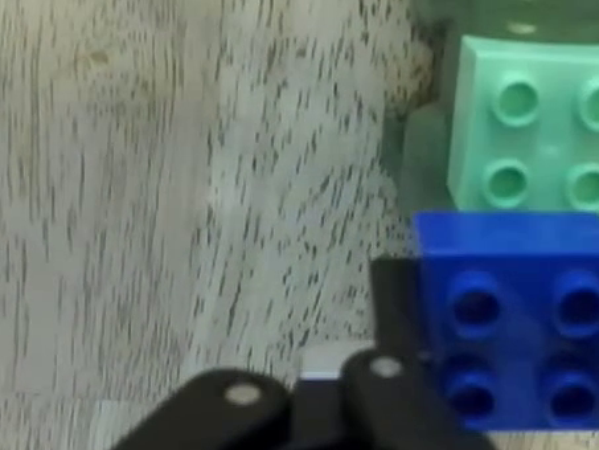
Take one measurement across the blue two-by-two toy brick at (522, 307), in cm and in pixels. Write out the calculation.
Physical size: about 3.7 cm
Opposite edges: (521, 212), (524, 430)
Size in pixels = sqrt((524 - 521)^2 + (430 - 212)^2) = 218 px
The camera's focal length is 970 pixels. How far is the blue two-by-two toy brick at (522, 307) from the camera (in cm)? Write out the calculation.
Depth = focal length * physical size / size in pixels = 970 * 3.7 / 218 = 16.5 cm
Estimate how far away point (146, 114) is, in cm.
24.8
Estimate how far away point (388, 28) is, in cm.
24.5
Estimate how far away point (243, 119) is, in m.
0.25
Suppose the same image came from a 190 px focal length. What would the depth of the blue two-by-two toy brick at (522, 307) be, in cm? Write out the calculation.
Depth = focal length * physical size / size in pixels = 190 * 3.7 / 218 = 3.2 cm
